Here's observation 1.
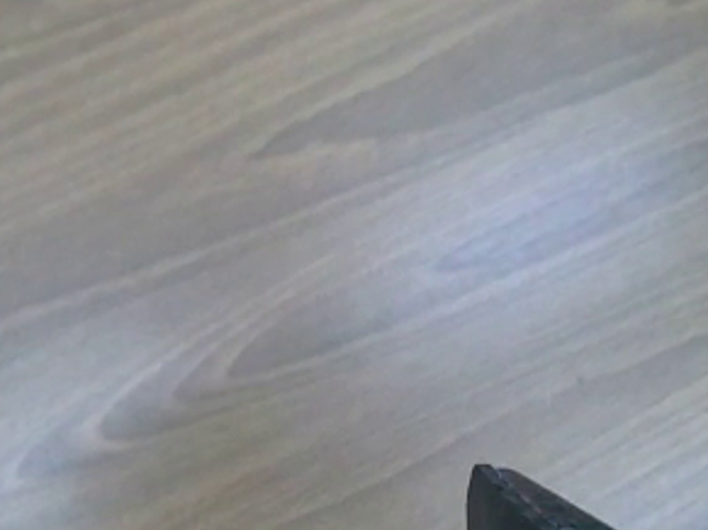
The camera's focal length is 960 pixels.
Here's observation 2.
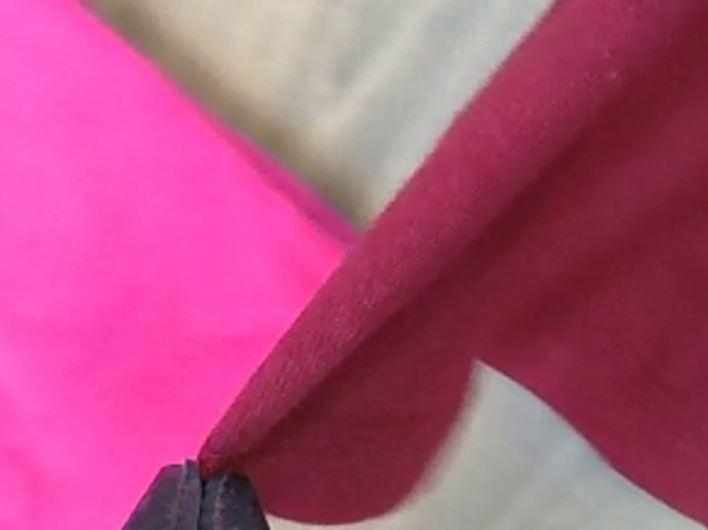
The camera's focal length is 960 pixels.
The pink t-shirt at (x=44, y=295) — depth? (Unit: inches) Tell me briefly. It's 11.8 inches away.
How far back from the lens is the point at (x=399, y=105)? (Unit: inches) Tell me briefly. That's 10.4 inches.
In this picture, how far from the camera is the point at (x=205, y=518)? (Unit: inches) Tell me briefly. Looks like 4.5 inches.
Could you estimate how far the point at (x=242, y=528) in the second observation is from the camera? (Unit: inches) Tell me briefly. Around 4.3 inches.
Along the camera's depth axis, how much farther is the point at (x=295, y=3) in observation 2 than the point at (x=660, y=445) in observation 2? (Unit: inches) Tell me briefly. The point at (x=295, y=3) in observation 2 is farther by 1.4 inches.
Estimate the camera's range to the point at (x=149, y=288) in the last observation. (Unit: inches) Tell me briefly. 11.1 inches.
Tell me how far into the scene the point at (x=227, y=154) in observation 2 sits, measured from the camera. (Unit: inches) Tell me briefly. Roughly 10.4 inches from the viewpoint.
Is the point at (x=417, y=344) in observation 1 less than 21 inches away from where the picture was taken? yes
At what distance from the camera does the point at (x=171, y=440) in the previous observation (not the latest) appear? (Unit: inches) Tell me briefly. Estimated at 14.5 inches.
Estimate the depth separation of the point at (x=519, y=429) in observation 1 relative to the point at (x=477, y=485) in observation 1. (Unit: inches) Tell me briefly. Approximately 9.9 inches.
